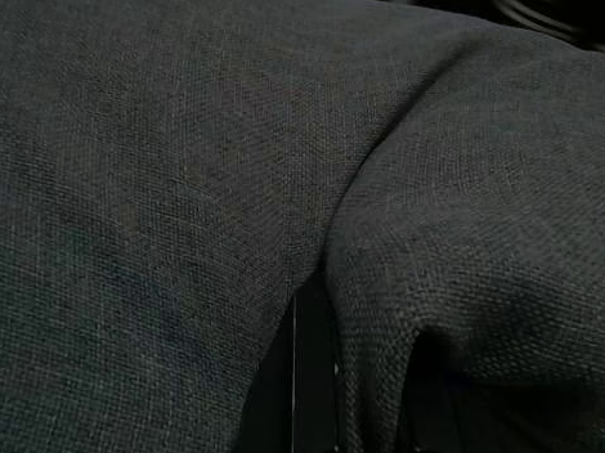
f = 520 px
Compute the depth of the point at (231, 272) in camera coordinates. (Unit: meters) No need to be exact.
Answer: 0.09 m
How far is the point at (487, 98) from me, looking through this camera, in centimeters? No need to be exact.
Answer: 11 cm
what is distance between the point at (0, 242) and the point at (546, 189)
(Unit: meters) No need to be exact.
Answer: 0.09 m
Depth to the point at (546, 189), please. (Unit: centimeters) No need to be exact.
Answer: 8 cm
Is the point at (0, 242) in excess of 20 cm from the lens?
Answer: No
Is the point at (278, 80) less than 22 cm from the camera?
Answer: Yes
